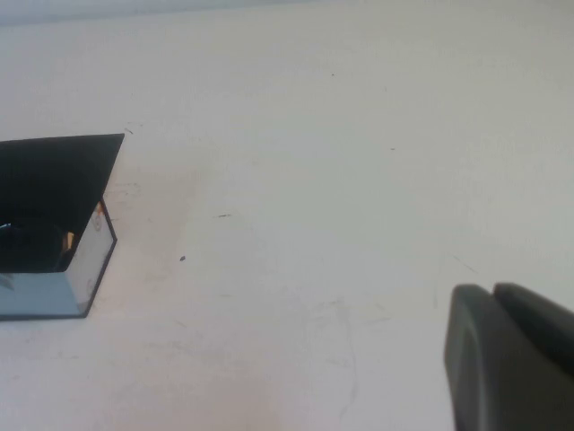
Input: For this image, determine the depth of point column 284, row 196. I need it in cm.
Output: 39 cm
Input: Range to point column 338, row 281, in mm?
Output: 318 mm
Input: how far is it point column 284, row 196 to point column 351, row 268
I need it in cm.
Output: 9 cm
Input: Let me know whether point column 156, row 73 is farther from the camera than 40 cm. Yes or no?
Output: yes
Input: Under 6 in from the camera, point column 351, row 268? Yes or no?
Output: no
